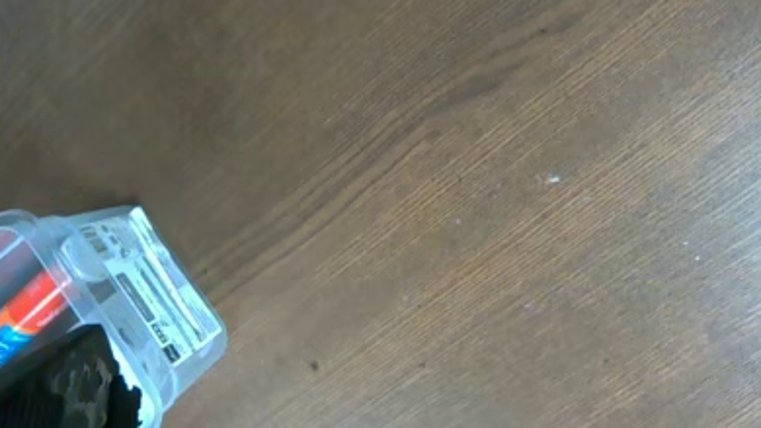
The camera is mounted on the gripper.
L/R offset to the container at [102, 255] from the tips? I need it in centimeters. Answer: 17.5 left
how far in front of the tool tip is the container at [102, 255], along the approach
I need it in centimeters. Answer: 21.1
